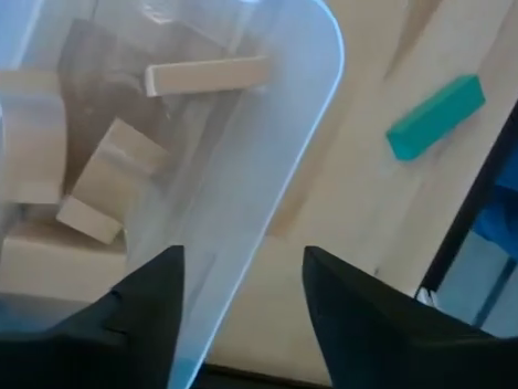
Input: left/right distance from the fingertips to the light wood block at column 208, row 76
Report lengths in millimetres. Use a full sentence.
Output: Compared with the fingertips, the light wood block at column 208, row 76 sits off to the side by 15 mm left.
Input: Distance from the jaw tips to the light wood block at column 208, row 76 along the approach axis (millimetres)? Use a full sentence.
Output: The gripper's remaining advance to be level with the light wood block at column 208, row 76 is 96 mm.
Input: wrist camera vertical offset from the gripper's centerline to the light wood block at column 208, row 76
Report lengths in millimetres. Use a full sentence.
Output: The gripper's vertical error to the light wood block at column 208, row 76, expressed in its own frame, is 53 mm up.
